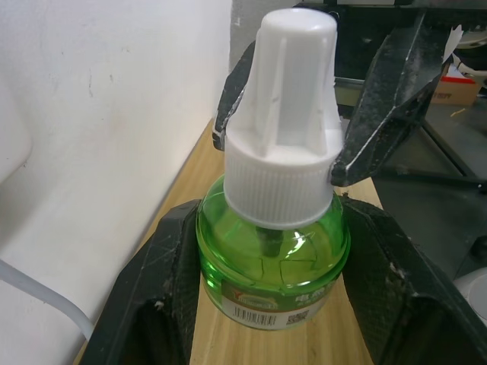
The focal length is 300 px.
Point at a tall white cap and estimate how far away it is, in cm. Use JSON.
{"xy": [284, 141], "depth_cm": 6.0}
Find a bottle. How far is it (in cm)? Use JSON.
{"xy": [272, 235], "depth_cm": 6.8}
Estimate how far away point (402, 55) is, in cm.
8.1
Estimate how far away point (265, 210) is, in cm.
6.4
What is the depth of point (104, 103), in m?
0.240
